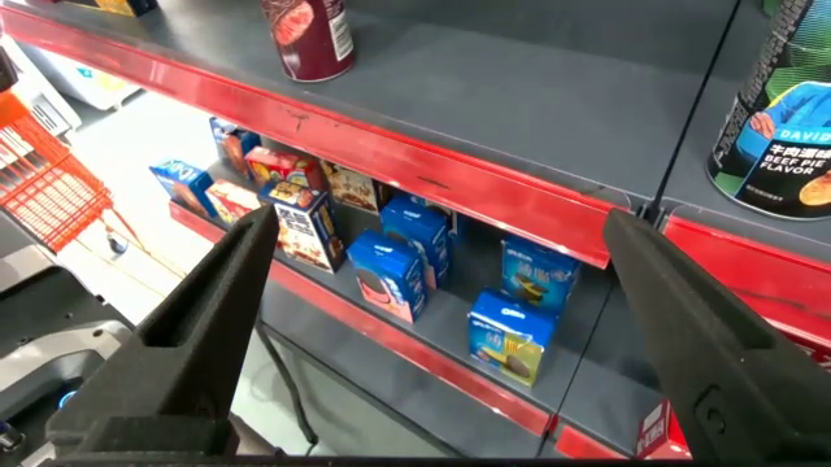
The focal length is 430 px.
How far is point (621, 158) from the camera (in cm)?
26.8
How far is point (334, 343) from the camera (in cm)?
110.4
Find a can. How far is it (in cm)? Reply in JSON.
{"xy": [309, 31], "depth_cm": 33.6}
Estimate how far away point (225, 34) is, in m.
0.441
